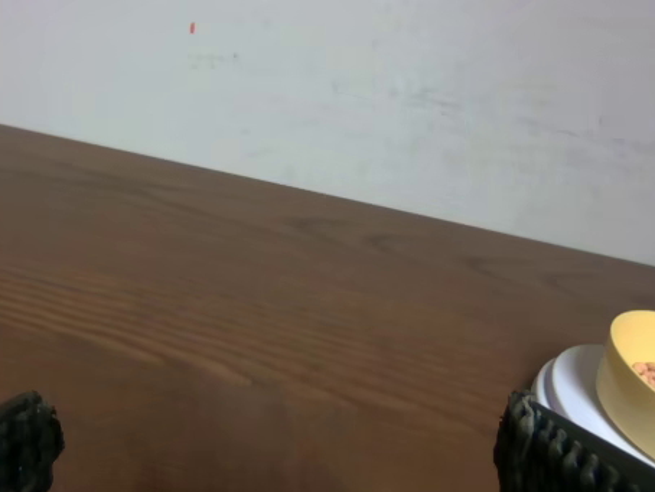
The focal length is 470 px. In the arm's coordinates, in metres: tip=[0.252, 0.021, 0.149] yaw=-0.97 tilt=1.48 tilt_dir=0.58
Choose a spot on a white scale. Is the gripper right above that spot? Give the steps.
White scale: at (566, 380)
Spot straight below the gripper: below the image
Offset right in the image: about 0.215 m
Offset up in the image: about 0.164 m
Image right, in the arm's axes = (cos(yaw), sin(yaw)) = (cos(-0.97), sin(-0.97)) = (0.565, -0.825)
Image up, in the arm's axes = (-sin(yaw), cos(yaw)) = (0.825, 0.565)
Move = offset right * image right + offset up * image up = 0.215 * (0.565, -0.825) + 0.164 * (0.825, 0.565) = (0.257, -0.085) m
Target = tip + move = (0.252, 0.021) + (0.257, -0.085) = (0.509, -0.064) m
Distance to move = sqrt(0.257^2 + (-0.085)^2) = 0.271 m
Lined up (within 0.02 m)? 0.271 >= 0.02, so no
